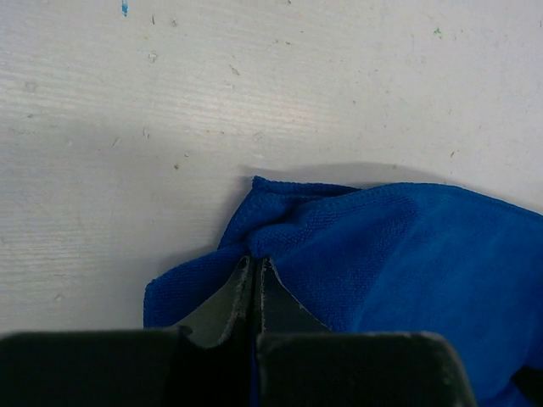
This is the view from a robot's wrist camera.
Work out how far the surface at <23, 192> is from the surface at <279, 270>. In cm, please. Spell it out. eleven centimetres
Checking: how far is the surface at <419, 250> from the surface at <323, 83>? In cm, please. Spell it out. ten centimetres
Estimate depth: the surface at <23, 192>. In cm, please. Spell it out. twelve centimetres
